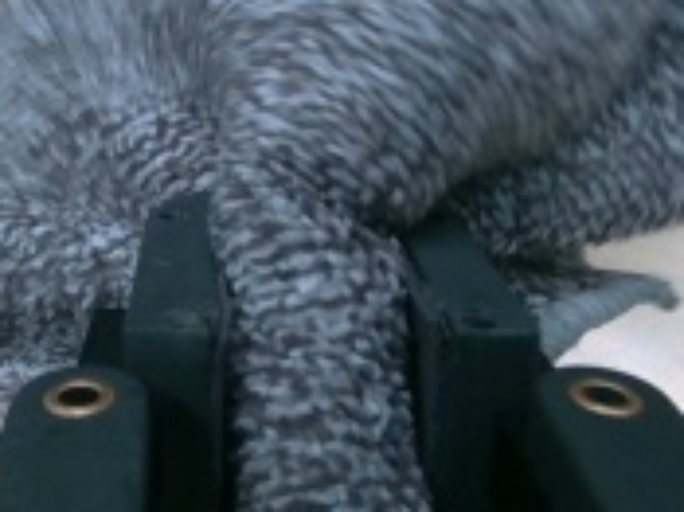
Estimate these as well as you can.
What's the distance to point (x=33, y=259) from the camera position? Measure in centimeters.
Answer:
Along the camera's viewing axis, point (x=33, y=259) is 8.7 centimeters out.
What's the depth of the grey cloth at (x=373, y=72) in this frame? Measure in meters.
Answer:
The grey cloth at (x=373, y=72) is at a depth of 0.086 meters.
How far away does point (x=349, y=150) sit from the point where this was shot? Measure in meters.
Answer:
From the viewpoint of this photo, point (x=349, y=150) is 0.085 meters away.
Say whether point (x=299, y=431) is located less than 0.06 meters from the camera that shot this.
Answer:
No
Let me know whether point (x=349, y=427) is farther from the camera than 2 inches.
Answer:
Yes
